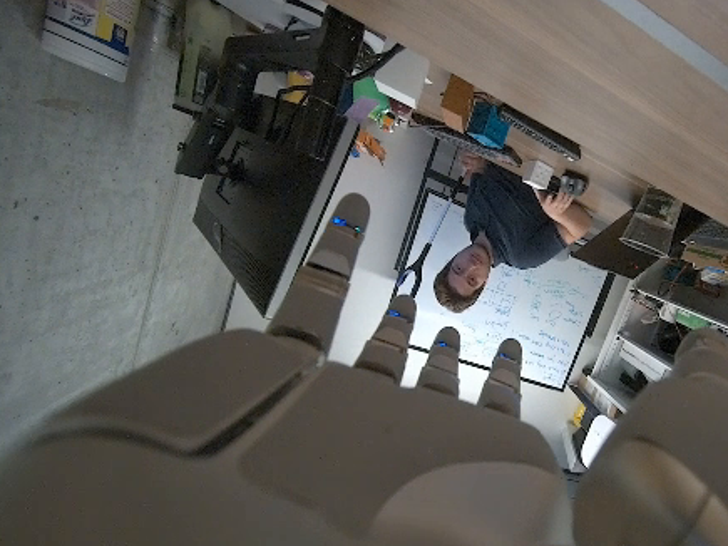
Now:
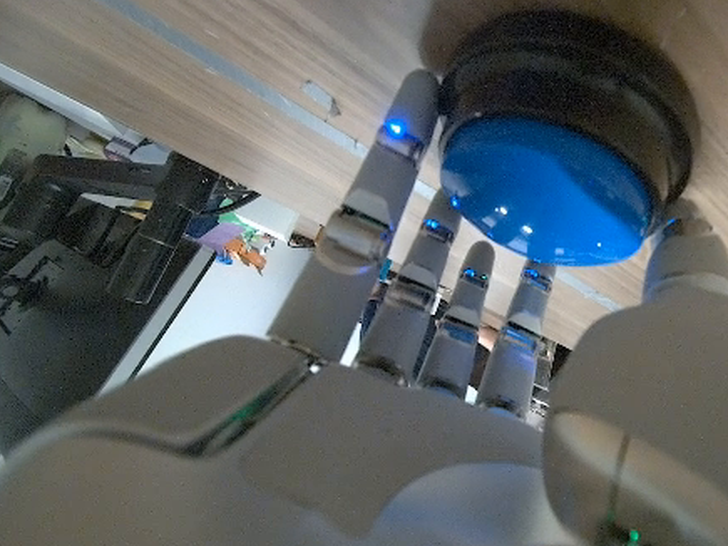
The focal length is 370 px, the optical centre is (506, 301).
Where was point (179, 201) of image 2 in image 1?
[336, 62]
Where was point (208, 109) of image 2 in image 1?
out of view
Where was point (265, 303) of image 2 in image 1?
[388, 189]
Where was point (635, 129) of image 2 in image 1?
out of view
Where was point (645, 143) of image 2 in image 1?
out of view
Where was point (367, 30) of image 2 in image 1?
out of view
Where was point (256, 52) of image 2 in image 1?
out of view
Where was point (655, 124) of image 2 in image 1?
out of view
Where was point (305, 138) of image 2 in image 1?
out of view
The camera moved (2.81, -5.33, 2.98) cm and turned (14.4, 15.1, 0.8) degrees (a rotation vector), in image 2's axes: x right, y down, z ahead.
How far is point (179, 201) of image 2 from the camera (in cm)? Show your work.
Same point in image 1: (336, 62)
Lens distortion: small, but non-square pixels can throw off triangulation
Estimated depth ≈ 41.2 cm
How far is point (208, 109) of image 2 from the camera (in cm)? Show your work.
Same point in image 1: out of view, so can't triangulate
Estimated depth ≈ 23.5 cm
